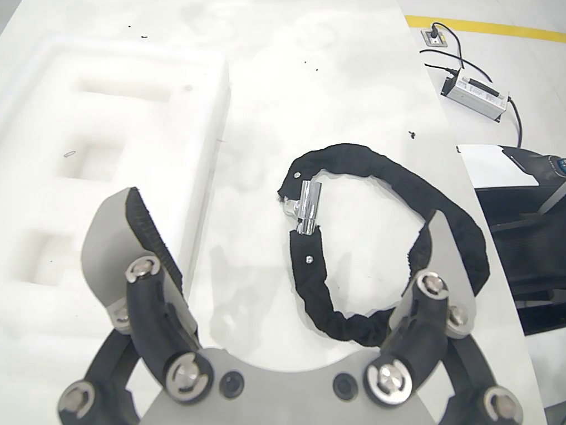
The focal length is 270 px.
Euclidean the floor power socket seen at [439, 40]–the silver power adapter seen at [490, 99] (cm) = 47.2
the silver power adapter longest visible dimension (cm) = 28.4
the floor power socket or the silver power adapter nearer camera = silver power adapter
